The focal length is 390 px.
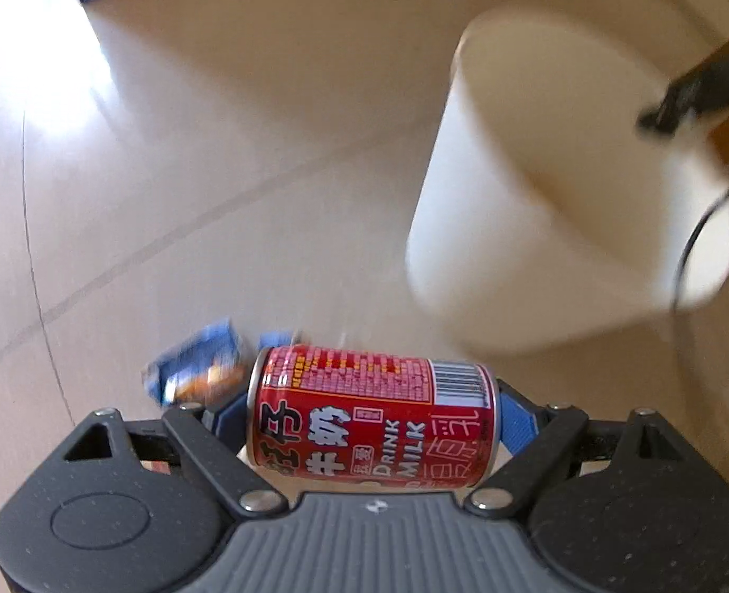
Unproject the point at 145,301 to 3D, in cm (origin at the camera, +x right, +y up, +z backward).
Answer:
(-23.1, -0.6, -36.6)

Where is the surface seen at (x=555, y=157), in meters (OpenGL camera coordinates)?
(0.198, 0.144, -0.353)

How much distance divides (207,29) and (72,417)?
593mm

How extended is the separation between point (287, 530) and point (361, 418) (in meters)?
0.061

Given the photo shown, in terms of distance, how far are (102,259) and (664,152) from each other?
59.9cm

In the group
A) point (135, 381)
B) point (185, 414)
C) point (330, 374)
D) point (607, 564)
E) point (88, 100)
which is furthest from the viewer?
point (88, 100)

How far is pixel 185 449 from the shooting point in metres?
0.075

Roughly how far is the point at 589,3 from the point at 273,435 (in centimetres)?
104.9

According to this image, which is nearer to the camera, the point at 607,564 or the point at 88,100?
the point at 607,564

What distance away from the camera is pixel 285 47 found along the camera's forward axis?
0.476 m

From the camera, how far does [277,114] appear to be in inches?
17.15

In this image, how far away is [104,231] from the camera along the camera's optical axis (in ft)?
1.262

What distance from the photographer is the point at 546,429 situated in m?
0.082

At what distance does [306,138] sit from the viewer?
0.426 meters

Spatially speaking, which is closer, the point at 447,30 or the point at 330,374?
the point at 330,374

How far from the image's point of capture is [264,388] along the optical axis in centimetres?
11.6

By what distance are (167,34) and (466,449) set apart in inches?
28.29

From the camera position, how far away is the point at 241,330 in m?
0.364

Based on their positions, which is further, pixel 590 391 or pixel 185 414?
pixel 590 391

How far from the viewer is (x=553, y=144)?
1.117ft

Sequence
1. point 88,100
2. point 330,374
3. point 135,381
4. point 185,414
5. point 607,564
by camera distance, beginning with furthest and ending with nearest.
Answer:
point 88,100, point 135,381, point 330,374, point 185,414, point 607,564

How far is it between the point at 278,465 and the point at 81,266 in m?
0.410

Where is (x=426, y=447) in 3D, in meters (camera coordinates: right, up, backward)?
(0.018, -0.046, -0.112)
